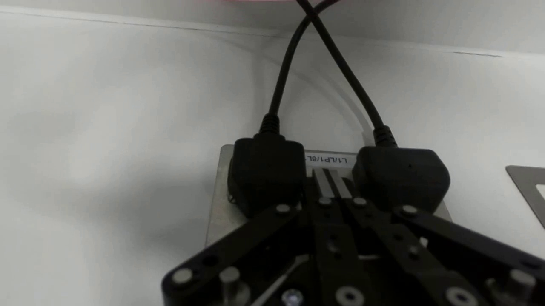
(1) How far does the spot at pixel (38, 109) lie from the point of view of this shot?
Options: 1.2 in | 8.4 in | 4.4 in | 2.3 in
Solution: 8.4 in
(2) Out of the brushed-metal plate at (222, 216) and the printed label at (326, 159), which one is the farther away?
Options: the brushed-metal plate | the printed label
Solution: the printed label
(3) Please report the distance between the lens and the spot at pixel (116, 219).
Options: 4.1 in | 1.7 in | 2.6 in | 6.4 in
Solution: 6.4 in
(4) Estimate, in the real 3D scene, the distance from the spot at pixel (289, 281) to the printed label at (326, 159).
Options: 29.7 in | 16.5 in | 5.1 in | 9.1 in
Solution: 5.1 in
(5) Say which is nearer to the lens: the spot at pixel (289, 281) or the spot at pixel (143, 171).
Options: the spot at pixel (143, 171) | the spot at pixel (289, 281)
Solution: the spot at pixel (289, 281)
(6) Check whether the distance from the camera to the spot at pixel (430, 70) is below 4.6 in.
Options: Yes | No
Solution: No
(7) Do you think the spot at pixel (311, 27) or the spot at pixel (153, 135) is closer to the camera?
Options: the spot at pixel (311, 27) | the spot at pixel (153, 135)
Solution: the spot at pixel (153, 135)
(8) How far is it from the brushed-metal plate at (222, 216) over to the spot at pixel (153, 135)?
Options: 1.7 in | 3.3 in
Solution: 3.3 in
